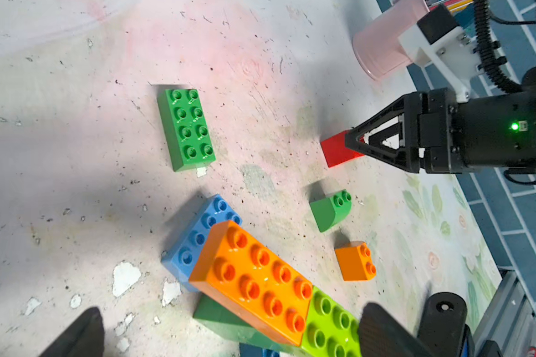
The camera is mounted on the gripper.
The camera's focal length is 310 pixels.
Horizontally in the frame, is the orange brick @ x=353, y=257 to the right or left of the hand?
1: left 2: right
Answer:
2
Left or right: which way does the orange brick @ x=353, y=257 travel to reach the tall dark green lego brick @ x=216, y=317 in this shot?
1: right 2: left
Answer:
2
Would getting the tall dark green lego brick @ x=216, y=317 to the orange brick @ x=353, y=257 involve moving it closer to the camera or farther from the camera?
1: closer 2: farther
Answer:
2
